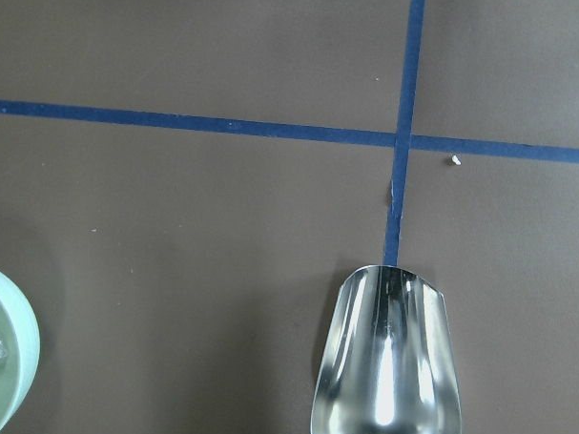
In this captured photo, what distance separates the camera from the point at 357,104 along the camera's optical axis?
315 mm

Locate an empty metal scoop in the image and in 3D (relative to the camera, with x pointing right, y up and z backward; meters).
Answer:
(388, 371), at (0.067, -0.105, -0.298)

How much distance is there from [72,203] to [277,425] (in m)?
0.221

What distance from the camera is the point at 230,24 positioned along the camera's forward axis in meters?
0.316

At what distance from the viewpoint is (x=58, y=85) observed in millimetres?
321

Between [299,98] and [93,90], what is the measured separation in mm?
149

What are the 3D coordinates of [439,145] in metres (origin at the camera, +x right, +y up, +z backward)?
(0.107, 0.051, -0.314)

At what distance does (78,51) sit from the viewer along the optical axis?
0.320 meters

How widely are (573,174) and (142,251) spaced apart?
0.315 meters

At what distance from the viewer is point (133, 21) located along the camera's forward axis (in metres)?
0.318

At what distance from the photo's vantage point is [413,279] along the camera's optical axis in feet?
1.011

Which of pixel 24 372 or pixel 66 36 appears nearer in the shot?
pixel 24 372

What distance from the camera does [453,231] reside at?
31.5 centimetres

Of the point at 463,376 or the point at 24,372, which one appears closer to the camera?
the point at 24,372

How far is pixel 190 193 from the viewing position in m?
0.321

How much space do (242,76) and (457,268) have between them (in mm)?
207

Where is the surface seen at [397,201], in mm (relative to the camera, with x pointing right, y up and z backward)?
(77, 11, -316)
